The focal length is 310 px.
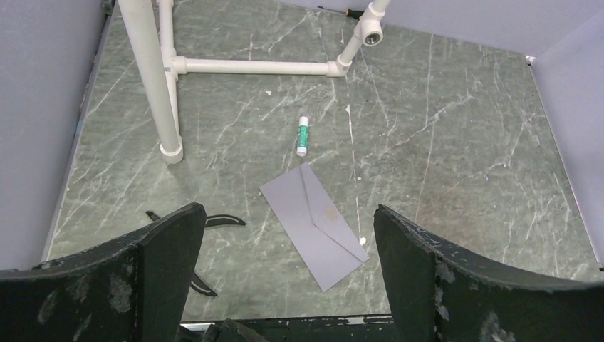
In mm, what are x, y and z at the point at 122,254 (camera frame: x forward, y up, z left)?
(84, -22, 49)

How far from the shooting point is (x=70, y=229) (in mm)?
472

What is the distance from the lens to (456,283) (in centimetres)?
7.1

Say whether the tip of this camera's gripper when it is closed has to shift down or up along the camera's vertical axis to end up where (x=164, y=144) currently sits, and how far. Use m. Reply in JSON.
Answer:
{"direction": "up", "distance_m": 0.061}

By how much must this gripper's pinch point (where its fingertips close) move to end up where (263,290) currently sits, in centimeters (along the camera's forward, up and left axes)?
(36.2, -17.8, 5.7)

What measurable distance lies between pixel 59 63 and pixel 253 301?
49.3 centimetres

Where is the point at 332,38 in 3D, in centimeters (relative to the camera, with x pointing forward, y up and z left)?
(75.1, 32.9, -7.6)

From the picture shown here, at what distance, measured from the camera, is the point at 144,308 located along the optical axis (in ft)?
0.302

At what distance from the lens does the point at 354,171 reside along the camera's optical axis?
2.081ft

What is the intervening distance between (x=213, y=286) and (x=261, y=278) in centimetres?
7.9

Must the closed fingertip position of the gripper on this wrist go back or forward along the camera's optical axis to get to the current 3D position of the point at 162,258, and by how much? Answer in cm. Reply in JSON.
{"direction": "back", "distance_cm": 4.6}

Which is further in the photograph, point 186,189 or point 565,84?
point 565,84

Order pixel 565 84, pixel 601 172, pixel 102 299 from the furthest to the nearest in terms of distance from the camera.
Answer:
pixel 565 84, pixel 601 172, pixel 102 299

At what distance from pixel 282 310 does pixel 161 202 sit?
0.271 m

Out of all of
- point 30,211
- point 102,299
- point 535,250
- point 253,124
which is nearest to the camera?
point 102,299

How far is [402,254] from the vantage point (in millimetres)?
107

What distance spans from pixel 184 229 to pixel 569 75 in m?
1.124

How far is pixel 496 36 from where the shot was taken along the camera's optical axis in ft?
2.862

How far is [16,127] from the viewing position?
0.396 metres

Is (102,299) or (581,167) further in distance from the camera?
(581,167)

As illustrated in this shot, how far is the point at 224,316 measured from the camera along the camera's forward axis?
48.3 centimetres

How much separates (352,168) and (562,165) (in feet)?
1.984

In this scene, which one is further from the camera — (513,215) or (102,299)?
(513,215)

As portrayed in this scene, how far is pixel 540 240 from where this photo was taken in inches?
27.33

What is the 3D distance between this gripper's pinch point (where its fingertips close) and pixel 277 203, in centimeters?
42.3

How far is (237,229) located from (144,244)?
45.4 centimetres

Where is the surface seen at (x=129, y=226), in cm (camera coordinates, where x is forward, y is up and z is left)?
(49.4, -8.7, 27.7)
